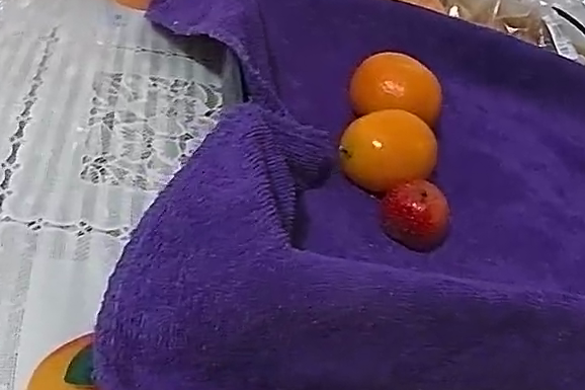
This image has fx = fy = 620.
- the small red fruit @ column 413, row 208 aperture needed: 0.023 m
- distance from camera to the small red fruit @ column 413, row 208: 0.202 m
- the purple towel @ column 261, row 294 depth: 0.142 m
